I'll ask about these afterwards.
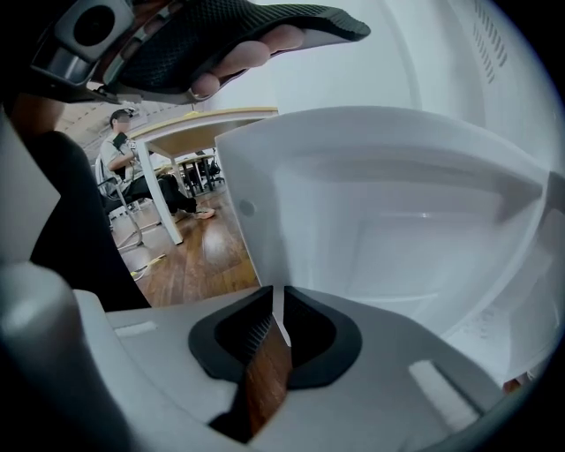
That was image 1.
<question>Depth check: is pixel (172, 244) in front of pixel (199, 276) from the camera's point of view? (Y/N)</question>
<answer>N.</answer>
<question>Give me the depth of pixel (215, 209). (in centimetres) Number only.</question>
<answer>126.2</answer>
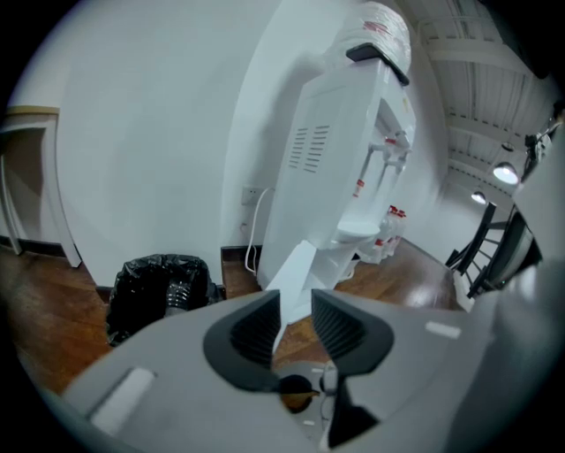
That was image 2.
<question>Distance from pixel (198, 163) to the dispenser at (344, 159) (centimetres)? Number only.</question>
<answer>30.3</answer>
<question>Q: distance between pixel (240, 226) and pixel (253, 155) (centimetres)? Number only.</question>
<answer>32.3</answer>
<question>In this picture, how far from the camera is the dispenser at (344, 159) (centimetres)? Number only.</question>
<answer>22.0</answer>
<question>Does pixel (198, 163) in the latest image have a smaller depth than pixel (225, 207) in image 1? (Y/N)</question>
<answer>Y.</answer>
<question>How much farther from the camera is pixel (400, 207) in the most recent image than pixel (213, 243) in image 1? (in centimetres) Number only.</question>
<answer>74.1</answer>
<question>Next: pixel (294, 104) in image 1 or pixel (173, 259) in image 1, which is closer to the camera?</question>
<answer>pixel (294, 104) in image 1</answer>
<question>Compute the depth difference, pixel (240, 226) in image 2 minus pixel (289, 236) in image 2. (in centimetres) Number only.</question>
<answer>25.0</answer>
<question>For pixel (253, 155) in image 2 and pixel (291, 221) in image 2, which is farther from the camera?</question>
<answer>pixel (253, 155) in image 2</answer>
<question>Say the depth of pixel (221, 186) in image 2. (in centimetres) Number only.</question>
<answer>28.9</answer>
